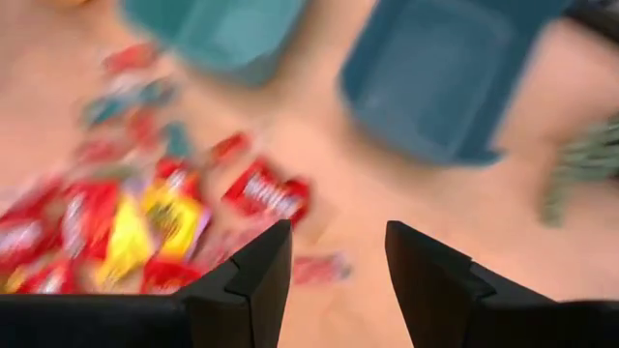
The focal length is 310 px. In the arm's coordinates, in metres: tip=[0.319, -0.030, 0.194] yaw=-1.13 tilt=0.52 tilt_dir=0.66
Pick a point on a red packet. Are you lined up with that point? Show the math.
Red packet: at (266, 194)
Spot straight below the gripper: (345, 225)
Offset right in the image ≈ -0.076 m
Offset up in the image ≈ 0.029 m
Image right, in the arm's axes = (cos(yaw), sin(yaw)) = (cos(-1.13), sin(-1.13)) = (0.427, -0.904)
Image up, in the arm's axes = (-sin(yaw), cos(yaw)) = (0.904, 0.427)
Move = offset right × image right + offset up × image up = -0.076 × (0.427, -0.904) + 0.029 × (0.904, 0.427) = (-0.006, 0.081) m
Goal = tip + move = (0.319, -0.030) + (-0.006, 0.081) = (0.313, 0.051) m
Distance to move = √((-0.006)² + 0.081²) = 0.081 m
Lined up (within 0.02 m)? 0.081 ≥ 0.02, so no
